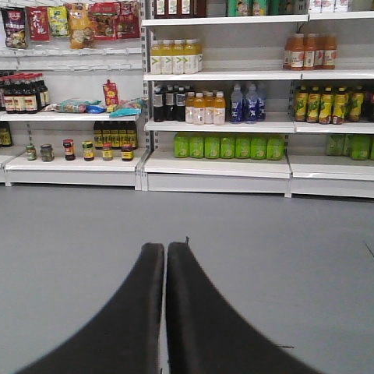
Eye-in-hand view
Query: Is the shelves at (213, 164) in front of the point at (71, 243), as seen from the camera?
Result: no
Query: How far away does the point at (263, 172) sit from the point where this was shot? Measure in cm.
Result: around 235 centimeters
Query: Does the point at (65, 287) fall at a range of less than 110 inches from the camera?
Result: yes
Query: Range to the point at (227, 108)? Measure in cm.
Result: around 250 centimeters
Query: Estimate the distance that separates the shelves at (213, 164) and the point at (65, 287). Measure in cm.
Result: around 125 centimeters
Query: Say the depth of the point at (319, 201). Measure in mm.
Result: around 2317 millimeters
